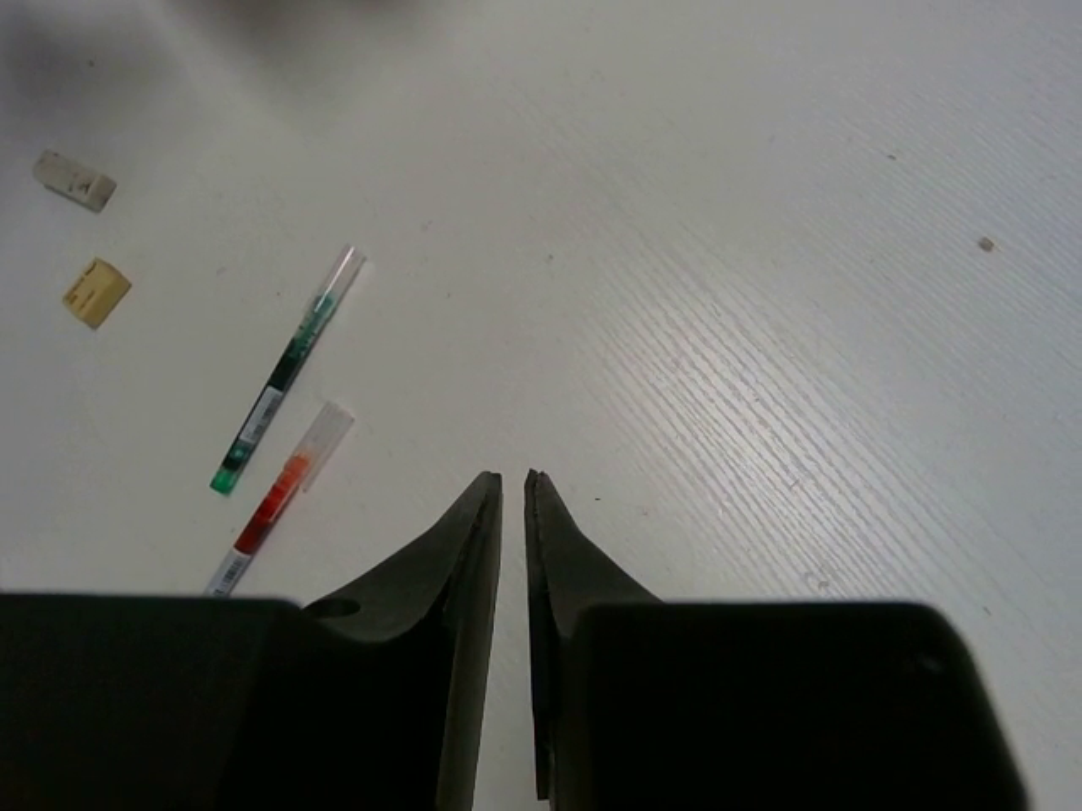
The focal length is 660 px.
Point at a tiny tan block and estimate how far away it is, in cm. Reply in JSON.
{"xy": [103, 286], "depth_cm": 37.0}
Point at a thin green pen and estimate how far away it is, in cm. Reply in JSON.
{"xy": [328, 296], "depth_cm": 34.2}
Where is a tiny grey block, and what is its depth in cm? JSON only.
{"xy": [58, 173], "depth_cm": 40.1}
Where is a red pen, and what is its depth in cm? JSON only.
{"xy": [332, 423], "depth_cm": 32.6}
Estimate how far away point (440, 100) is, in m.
0.358
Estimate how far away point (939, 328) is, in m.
0.272
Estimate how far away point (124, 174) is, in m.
0.402
